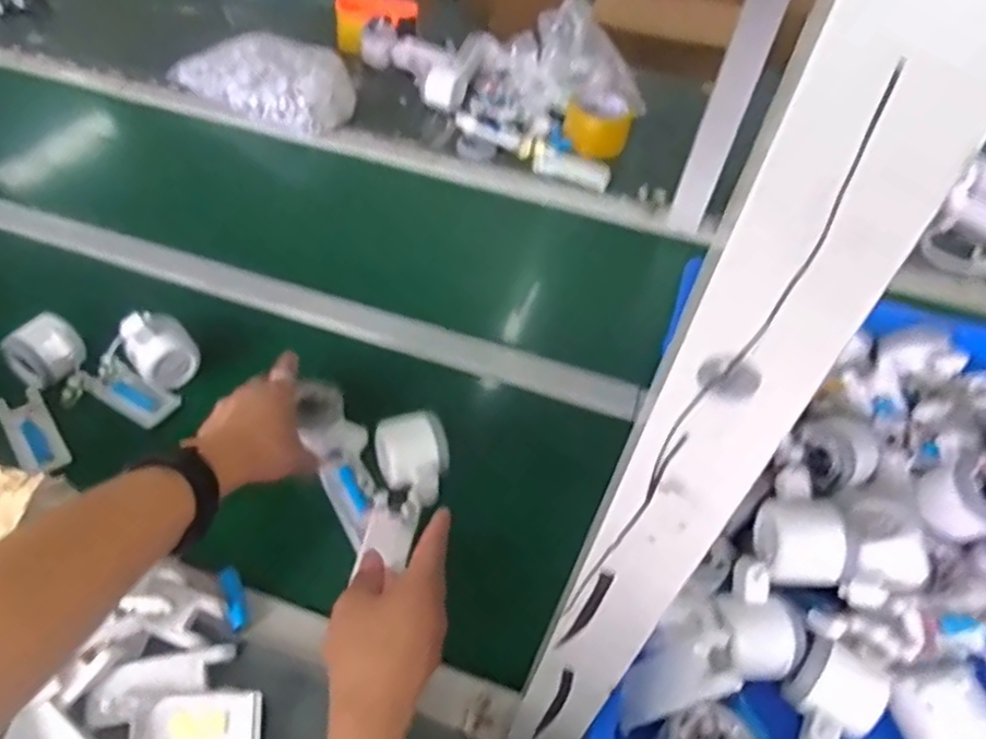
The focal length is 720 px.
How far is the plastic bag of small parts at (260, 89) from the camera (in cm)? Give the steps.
Edge pixels: (172, 65), (352, 115)
Real span ~ 28.3 cm
Span in pixels = sqrt((352 - 172)**2 + (115 - 65)**2) = 187 px
Depth = focal length * real span / span in pixels = 720 * 28.3 / 187 = 109.0 cm
